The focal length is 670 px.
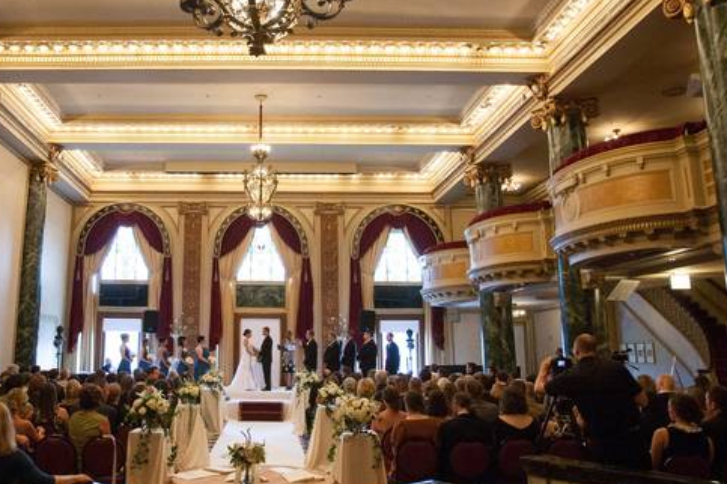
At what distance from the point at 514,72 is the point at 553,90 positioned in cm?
61

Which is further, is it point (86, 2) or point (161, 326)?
point (161, 326)

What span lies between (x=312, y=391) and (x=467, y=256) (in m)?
5.03

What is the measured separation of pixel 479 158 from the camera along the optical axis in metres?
13.4

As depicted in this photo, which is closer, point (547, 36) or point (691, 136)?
point (691, 136)

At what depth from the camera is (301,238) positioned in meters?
17.1

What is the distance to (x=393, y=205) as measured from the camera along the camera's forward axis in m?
17.5

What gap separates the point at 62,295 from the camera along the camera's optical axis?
51.2 ft

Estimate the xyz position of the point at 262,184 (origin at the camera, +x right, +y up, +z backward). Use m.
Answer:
(-1.81, 1.03, -11.61)

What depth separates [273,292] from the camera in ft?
55.7

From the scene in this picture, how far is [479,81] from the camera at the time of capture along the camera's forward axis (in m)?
10.4

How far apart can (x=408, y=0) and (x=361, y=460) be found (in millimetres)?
5957

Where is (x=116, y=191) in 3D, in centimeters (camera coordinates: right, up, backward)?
(-639, 131, -1652)

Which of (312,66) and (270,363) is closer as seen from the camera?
(312,66)

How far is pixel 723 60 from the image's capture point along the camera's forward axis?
643cm

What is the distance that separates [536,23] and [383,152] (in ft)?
18.0

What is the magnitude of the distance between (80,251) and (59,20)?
8.45m

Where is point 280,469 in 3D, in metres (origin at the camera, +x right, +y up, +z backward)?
(-0.85, -2.23, -6.67)

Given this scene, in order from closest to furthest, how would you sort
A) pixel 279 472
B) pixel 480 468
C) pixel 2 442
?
pixel 2 442 < pixel 480 468 < pixel 279 472

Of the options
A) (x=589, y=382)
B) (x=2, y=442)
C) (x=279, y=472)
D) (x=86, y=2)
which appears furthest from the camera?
(x=86, y=2)

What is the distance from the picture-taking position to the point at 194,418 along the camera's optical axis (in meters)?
7.70

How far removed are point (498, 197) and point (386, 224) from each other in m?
4.42

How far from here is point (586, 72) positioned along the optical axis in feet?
30.3
